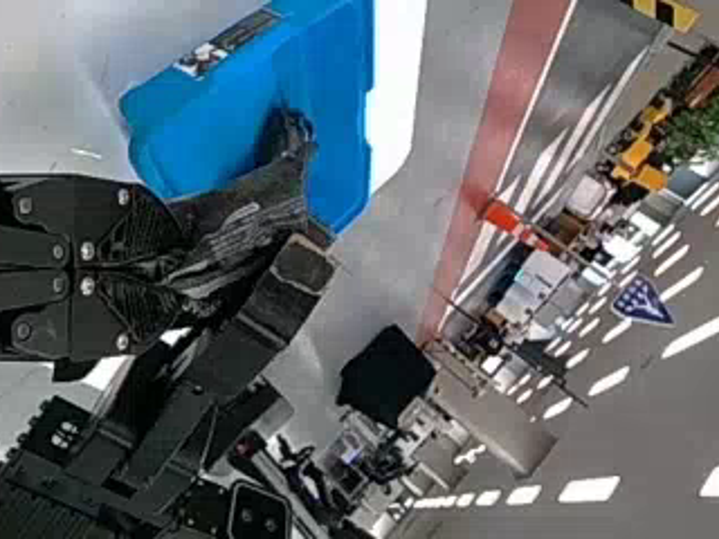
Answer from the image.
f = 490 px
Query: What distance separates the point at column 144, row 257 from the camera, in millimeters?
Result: 173 mm.
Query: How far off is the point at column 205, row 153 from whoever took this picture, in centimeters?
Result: 46.0 cm.
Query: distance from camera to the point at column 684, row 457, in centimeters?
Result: 388.9 cm.
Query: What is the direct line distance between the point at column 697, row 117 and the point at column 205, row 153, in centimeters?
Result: 1085.3 cm.
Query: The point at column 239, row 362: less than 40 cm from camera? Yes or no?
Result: Yes.
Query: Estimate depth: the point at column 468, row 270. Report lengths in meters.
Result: 6.351 m.
